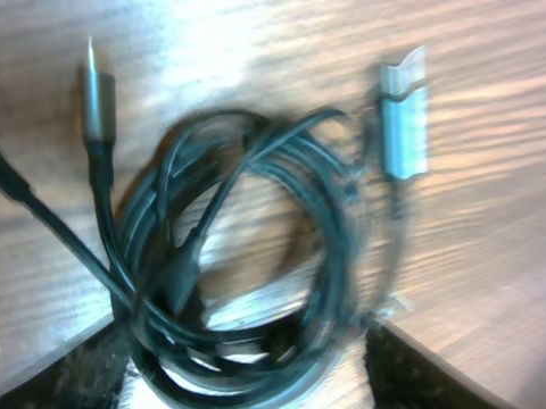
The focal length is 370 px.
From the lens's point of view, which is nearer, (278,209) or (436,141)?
(278,209)

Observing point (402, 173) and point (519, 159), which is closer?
point (402, 173)

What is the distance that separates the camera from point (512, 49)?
0.644ft

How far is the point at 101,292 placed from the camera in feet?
0.49

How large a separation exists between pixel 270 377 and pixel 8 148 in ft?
0.45

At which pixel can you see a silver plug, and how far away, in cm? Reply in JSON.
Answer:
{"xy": [405, 126], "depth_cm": 18.5}

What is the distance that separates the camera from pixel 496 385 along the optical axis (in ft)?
1.00

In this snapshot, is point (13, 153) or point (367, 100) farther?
point (367, 100)

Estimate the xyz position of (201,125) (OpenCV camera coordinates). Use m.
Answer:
(-0.028, -0.031, 0.145)

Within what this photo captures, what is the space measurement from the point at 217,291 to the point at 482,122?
0.17 metres

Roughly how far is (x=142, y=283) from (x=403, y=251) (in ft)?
0.47

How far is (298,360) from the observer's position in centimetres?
16.6

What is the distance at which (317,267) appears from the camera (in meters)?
0.19

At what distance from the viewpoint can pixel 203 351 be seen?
0.15 meters

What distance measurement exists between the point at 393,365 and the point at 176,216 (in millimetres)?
96

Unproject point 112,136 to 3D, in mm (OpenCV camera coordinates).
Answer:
(-59, -25, 131)

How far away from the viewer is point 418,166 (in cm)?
19.6

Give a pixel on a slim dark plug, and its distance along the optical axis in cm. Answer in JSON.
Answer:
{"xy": [94, 108], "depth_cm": 12.5}

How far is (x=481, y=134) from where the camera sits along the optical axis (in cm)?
20.7
